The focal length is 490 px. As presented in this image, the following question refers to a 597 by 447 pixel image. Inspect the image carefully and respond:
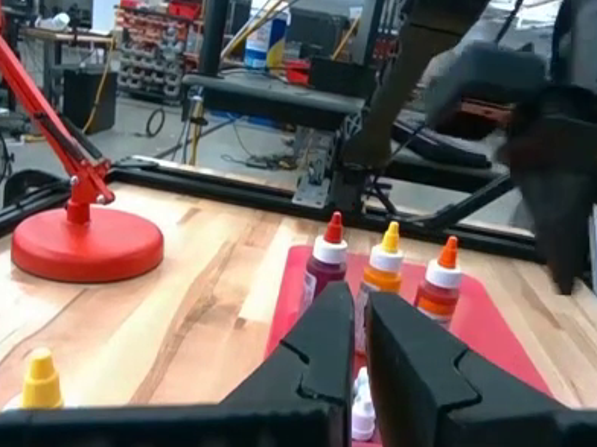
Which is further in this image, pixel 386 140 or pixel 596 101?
pixel 386 140

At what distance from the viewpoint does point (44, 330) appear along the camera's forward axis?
1.388 feet

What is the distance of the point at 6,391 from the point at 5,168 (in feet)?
6.944

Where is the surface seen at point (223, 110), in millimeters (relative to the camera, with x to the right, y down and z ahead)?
(-184, -280, 1223)

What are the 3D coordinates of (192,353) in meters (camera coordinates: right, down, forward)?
(-0.090, 0.112, 0.428)

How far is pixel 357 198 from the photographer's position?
0.814m

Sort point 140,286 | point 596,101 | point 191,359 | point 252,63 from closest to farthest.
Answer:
point 596,101
point 191,359
point 140,286
point 252,63

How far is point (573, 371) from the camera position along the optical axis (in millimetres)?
506

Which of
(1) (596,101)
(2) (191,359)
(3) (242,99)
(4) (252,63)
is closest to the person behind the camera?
(1) (596,101)

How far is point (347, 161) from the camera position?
0.752 m

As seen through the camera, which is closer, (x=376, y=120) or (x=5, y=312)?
(x=5, y=312)

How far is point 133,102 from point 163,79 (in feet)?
1.746

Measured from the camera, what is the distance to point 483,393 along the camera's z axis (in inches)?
2.37

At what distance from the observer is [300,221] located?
2.630 feet

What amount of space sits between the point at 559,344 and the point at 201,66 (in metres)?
1.039

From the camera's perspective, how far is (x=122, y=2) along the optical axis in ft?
14.191

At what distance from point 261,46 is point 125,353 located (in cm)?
137.6

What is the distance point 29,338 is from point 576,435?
17.74 inches

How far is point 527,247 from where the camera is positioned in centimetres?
83.7

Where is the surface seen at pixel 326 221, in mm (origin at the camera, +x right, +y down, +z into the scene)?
(48, -4, 825)

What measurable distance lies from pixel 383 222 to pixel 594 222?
1.091ft

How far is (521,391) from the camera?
6.1 centimetres

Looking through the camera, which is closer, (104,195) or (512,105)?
(512,105)
